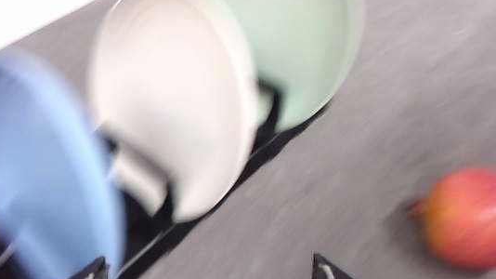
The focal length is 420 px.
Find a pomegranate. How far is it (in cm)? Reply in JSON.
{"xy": [462, 217], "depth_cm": 32.6}
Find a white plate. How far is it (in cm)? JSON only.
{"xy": [171, 103], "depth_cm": 40.0}
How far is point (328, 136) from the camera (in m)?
0.48
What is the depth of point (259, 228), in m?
0.41
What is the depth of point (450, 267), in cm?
36.3
